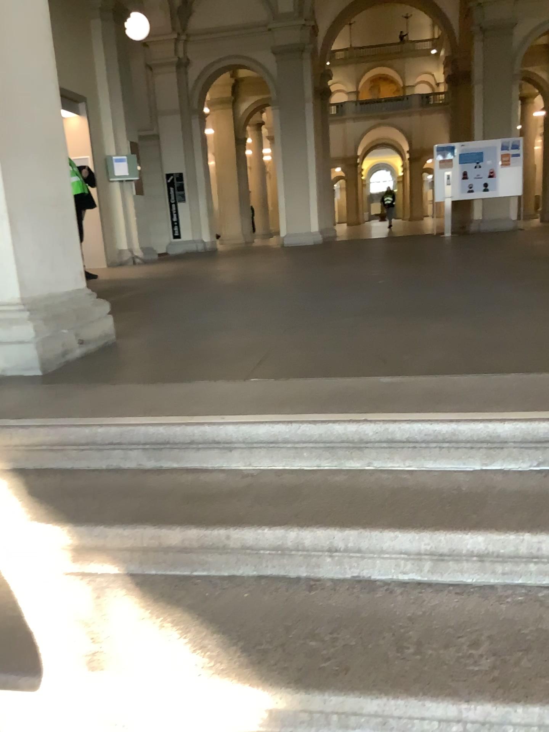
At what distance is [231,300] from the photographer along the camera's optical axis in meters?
4.09

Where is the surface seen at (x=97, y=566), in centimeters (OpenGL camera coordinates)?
(-43, -51, -150)

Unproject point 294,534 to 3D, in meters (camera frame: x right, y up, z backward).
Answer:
(0.05, -0.40, -1.37)

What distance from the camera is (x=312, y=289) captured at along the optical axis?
4352mm

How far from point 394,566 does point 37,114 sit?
2.25 metres

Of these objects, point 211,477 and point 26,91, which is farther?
point 26,91

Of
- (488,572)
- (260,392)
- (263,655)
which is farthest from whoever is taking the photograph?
(260,392)

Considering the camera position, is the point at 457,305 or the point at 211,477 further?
the point at 457,305

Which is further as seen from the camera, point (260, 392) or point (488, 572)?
point (260, 392)

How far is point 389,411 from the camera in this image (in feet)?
5.37

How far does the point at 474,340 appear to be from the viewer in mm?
2439

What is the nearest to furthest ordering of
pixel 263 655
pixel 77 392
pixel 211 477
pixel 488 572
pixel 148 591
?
pixel 263 655, pixel 488 572, pixel 148 591, pixel 211 477, pixel 77 392

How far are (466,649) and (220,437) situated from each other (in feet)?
2.67

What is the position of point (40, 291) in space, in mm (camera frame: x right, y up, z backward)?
(-963, 274, -2521)

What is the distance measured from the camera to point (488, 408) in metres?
1.61

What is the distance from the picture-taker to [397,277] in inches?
185

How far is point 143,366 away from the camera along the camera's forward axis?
2410 mm

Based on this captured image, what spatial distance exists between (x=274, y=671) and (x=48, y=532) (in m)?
0.71

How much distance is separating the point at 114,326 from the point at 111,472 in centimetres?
178

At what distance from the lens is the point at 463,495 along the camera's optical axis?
147 centimetres

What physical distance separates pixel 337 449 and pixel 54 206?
173 centimetres

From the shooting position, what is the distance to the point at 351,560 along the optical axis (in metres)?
1.38

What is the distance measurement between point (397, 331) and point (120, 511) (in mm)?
1596
